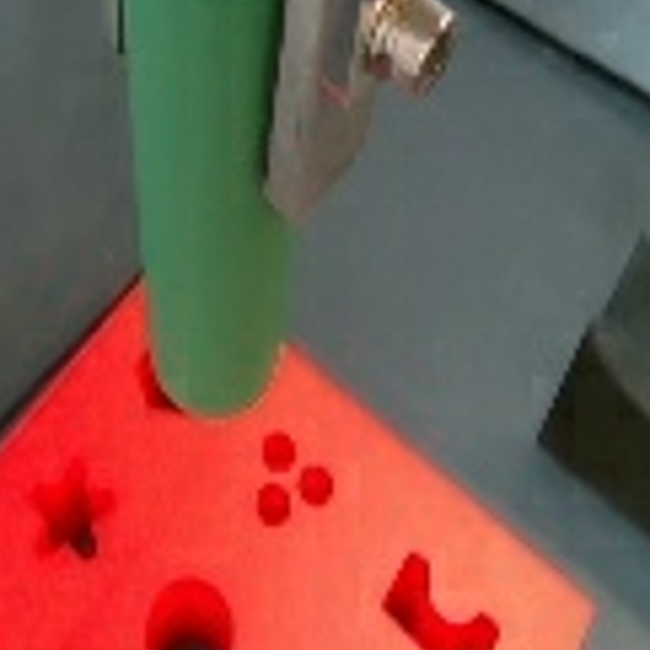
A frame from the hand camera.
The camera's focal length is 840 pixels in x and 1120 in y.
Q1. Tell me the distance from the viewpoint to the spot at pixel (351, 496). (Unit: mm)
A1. Roughly 378 mm.

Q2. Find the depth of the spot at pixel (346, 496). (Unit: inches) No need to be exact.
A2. 15 in from the camera.

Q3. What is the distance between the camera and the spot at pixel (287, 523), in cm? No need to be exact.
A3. Approximately 37 cm.

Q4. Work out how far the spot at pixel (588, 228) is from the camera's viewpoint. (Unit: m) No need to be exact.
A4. Looks like 0.54 m.

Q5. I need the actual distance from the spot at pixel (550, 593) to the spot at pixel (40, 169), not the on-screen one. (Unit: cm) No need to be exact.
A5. Estimated: 29 cm.

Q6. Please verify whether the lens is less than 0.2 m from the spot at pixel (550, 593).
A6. no

